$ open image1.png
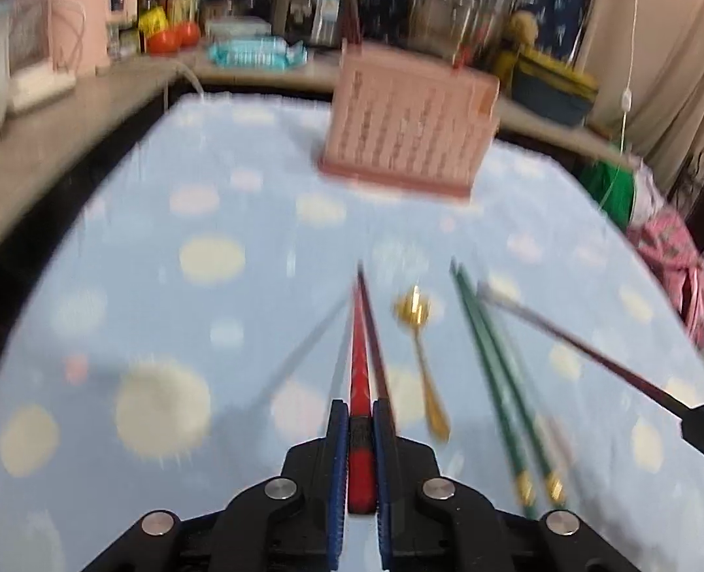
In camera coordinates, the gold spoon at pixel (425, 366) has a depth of 27.2 cm.
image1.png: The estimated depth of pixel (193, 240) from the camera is 32.0 cm.
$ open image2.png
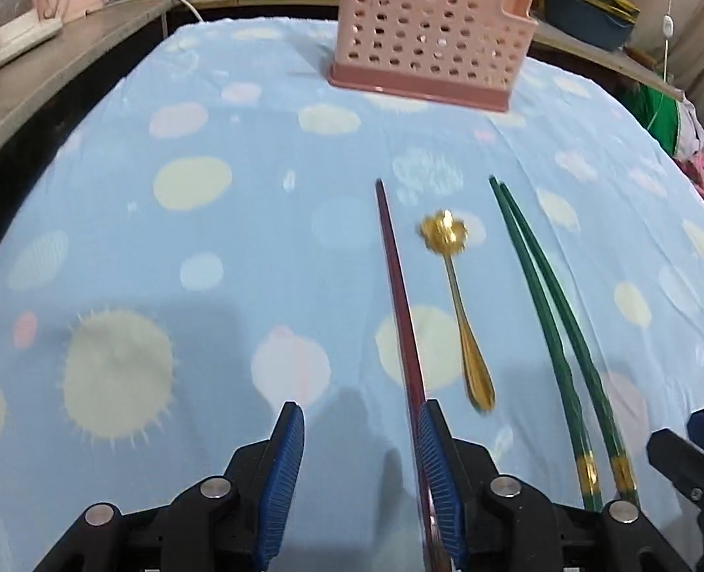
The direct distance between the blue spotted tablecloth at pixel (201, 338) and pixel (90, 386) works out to 6.0 cm.
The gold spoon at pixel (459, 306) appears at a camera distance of 20.3 cm.
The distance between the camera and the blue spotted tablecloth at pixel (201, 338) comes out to 17.6 cm.
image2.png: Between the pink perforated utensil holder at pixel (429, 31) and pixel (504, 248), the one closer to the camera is pixel (504, 248).
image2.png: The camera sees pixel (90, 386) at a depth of 15.3 cm.
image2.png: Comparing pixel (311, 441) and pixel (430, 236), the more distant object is pixel (430, 236).
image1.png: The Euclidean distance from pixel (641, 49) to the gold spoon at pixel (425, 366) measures 142.0 cm.
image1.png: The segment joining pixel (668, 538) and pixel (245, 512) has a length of 32.0 cm.
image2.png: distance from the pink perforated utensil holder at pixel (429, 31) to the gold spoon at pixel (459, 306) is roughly 25.6 cm
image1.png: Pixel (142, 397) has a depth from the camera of 21.1 cm.
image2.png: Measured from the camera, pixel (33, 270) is 18.7 cm away.
